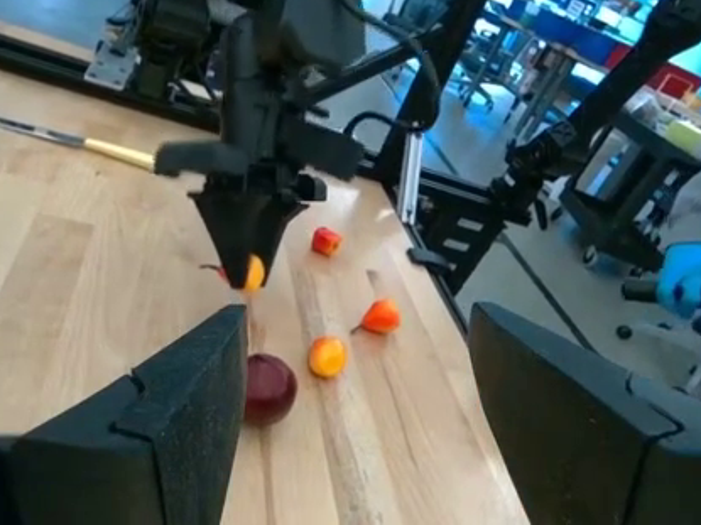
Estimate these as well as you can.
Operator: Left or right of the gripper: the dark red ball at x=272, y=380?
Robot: Left
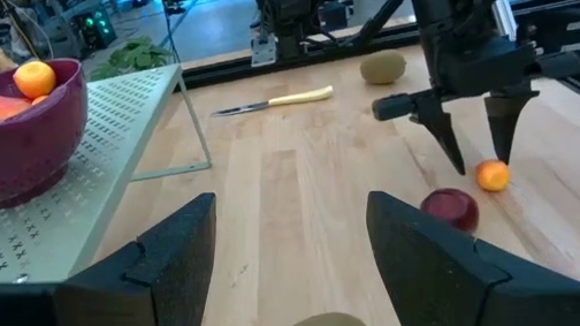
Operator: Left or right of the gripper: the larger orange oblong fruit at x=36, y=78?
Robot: Left
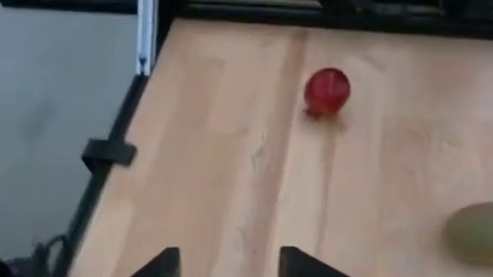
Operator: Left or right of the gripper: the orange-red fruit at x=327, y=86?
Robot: Right
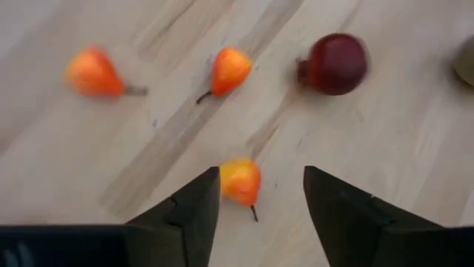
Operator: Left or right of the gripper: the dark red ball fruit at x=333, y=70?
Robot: Right
